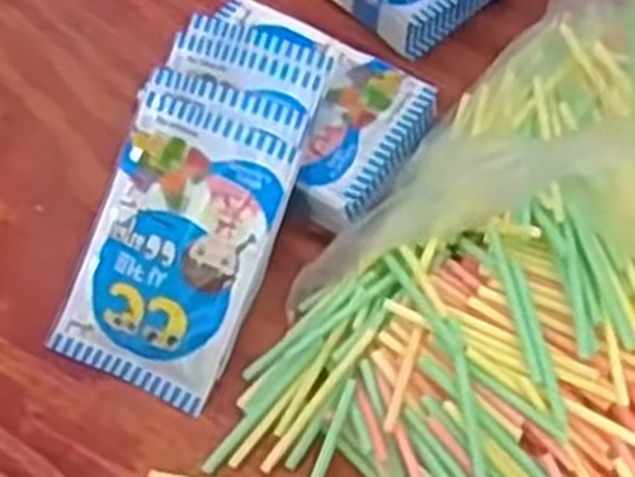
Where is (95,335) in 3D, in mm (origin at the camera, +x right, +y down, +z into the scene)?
(-82, 36, 434)

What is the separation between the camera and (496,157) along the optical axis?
1.360 ft

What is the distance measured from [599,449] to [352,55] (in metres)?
0.195

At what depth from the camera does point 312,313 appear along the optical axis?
425 millimetres

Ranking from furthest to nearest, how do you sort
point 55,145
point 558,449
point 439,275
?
point 55,145, point 439,275, point 558,449

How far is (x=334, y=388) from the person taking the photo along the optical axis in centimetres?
40.3

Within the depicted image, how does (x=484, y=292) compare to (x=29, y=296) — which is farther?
(x=29, y=296)

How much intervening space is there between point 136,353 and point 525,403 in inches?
5.73

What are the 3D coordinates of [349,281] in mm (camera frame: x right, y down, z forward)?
(12, 16, 421)

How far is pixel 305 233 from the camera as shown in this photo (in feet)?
1.464

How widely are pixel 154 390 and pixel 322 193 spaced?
0.097 meters

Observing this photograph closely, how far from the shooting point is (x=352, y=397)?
0.399 m

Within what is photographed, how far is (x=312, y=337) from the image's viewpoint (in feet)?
1.375

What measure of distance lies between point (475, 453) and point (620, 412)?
0.052 m

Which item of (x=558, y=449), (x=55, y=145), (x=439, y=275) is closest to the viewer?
(x=558, y=449)

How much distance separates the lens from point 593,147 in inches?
13.63

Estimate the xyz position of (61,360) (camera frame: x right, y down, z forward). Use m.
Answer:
(-0.095, 0.045, 0.435)

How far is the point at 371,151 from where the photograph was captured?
17.67 inches

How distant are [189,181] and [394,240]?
7.8cm

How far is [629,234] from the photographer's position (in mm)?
390

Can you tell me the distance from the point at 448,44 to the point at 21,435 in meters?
0.245

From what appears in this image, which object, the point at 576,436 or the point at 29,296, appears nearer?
the point at 576,436

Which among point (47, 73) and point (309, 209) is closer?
point (309, 209)
